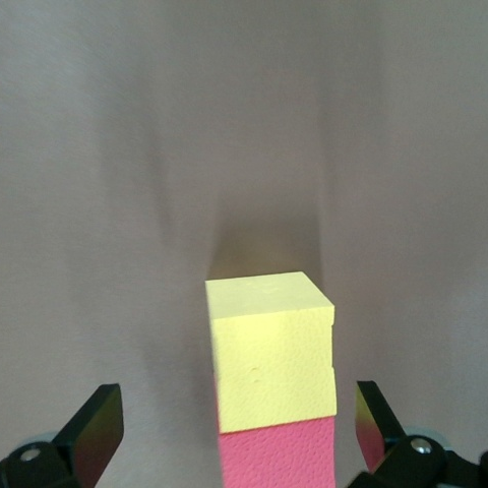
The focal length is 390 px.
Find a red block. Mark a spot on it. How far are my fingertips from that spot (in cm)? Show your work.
Where the fingertips would meet: pixel (238, 388), depth ≈ 16.4 cm
Red block: pixel (277, 453), depth ≈ 18.3 cm
Ahead = object depth − fingertip depth = 18.3 − 16.4 = 1.9 cm
Right of the fingertips ≈ 1.7 cm
Down from the fingertips ≈ 3.8 cm
Straight-line distance = √(ahead² + right² + down²) = √(1.9² + 1.7² + 3.8²) = 4.6 cm
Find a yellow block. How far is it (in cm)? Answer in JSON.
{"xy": [270, 351], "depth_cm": 17.3}
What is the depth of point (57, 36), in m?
0.194
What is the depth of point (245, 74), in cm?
21.5
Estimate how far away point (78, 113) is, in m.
0.203
